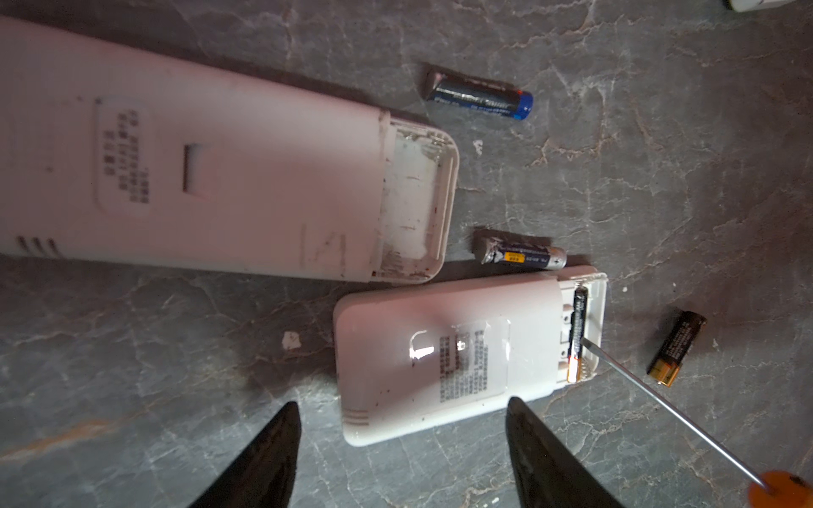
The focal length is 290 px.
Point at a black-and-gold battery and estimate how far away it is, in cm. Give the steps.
Location: (667, 362)
Endpoints: (657, 381), (695, 313)
Size in pixels = √((695 − 657)² + (381 − 313)²) = 78 px
Real size ≈ 4.3 cm
Depth = focal length × real size ÷ size in pixels = 290 × 4.3 ÷ 78 = 16.0 cm
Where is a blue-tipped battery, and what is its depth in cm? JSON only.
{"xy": [450, 89], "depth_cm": 10.2}
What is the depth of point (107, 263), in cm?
9.0
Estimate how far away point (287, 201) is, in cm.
8.6
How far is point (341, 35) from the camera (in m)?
0.098
